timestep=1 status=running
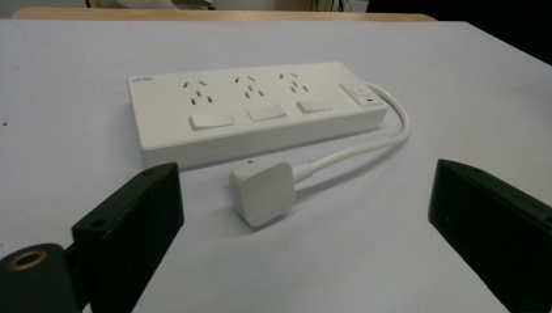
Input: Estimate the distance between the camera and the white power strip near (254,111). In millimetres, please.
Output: 218 mm
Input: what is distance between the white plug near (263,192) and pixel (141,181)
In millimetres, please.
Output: 91 mm
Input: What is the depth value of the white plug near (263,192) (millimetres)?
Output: 165 mm
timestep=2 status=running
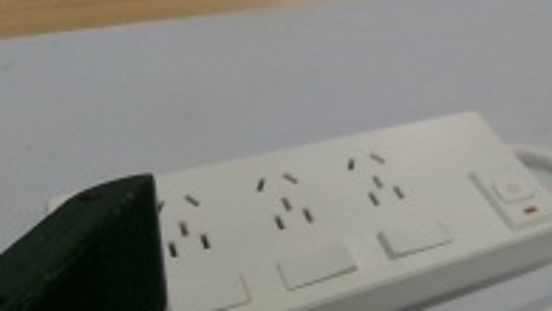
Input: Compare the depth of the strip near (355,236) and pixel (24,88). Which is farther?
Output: pixel (24,88)
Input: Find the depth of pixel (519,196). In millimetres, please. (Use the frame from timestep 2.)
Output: 270 mm
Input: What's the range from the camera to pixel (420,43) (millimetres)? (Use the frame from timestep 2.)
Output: 410 mm
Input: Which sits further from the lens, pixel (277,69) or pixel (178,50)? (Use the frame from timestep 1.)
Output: pixel (178,50)
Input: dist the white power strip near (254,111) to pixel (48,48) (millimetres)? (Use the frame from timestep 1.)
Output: 223 mm
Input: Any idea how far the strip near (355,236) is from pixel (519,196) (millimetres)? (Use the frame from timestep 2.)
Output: 82 mm
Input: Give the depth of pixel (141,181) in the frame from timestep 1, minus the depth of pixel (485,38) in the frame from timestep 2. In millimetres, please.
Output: -337 mm
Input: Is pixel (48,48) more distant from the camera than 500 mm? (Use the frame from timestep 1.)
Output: no
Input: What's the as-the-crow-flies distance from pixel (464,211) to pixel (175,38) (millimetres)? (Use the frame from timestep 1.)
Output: 340 mm
